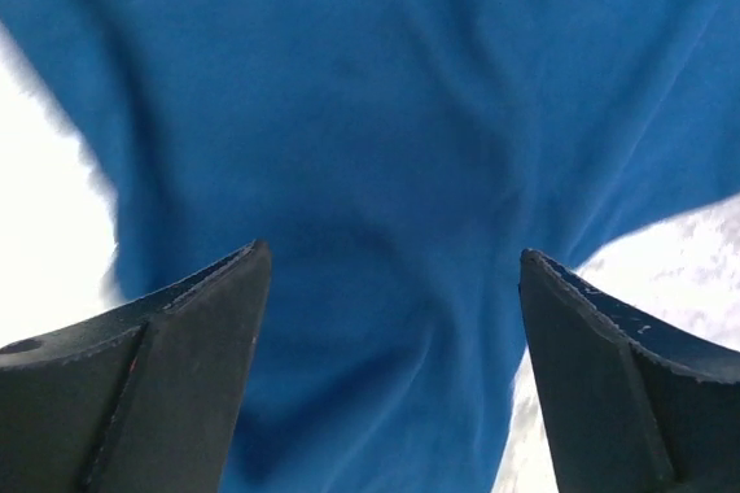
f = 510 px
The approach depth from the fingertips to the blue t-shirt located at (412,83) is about 9.2 cm.
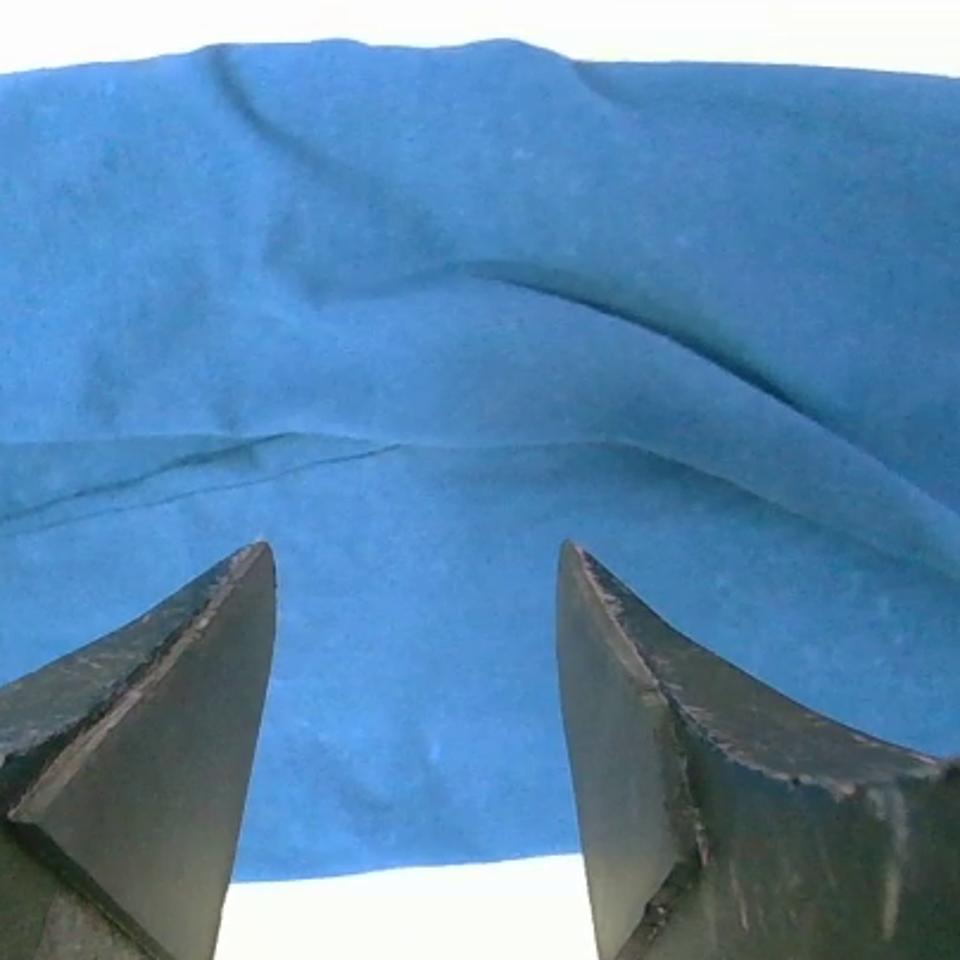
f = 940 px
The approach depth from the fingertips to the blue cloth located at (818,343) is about 6.2 cm.
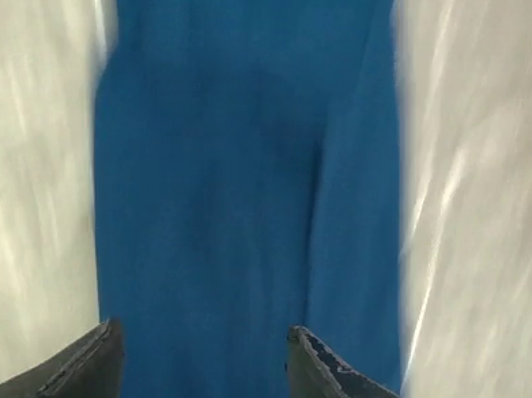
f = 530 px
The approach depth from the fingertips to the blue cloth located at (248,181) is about 18.1 cm.
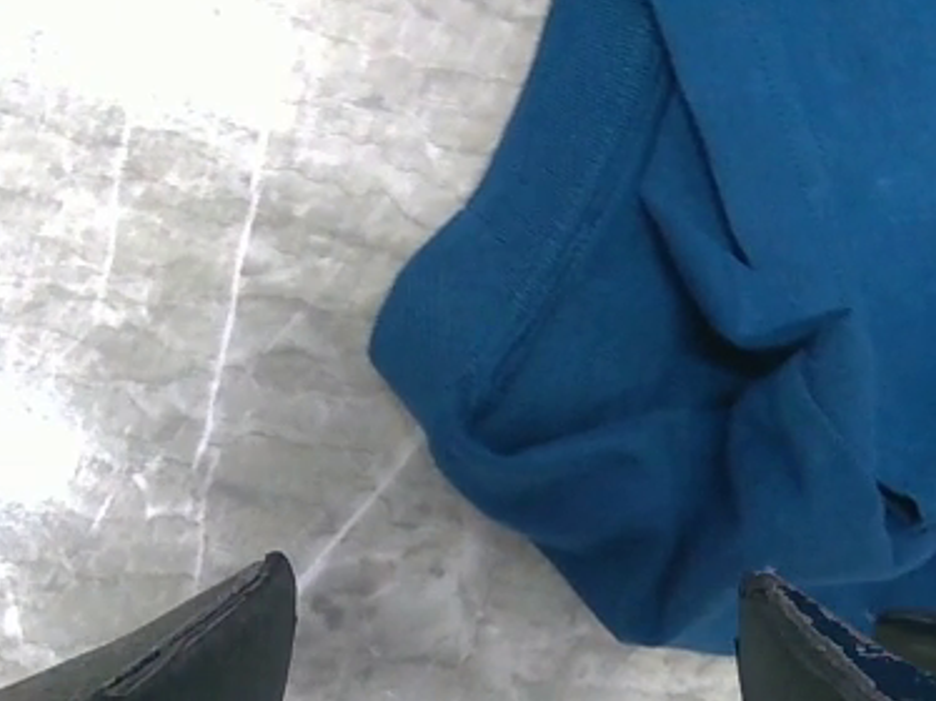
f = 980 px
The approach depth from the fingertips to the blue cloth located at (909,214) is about 10.0 cm.
